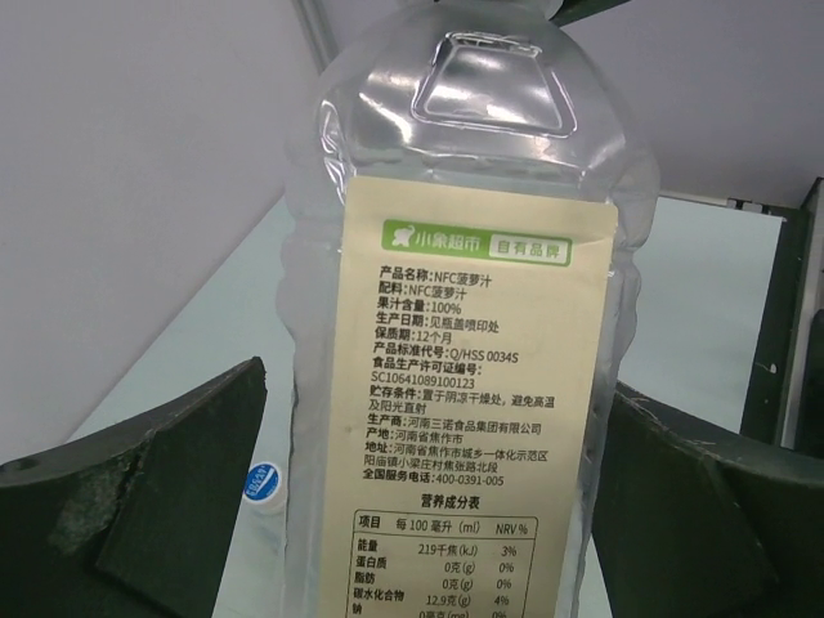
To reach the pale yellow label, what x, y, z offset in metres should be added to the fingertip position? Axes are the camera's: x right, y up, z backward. [0.013, 0.022, 0.052]
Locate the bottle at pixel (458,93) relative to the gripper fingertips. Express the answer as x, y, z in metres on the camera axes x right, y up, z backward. [0.010, 0.062, 0.048]
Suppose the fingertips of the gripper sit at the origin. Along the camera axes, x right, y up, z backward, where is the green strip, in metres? [0.000, 0.032, 0.053]
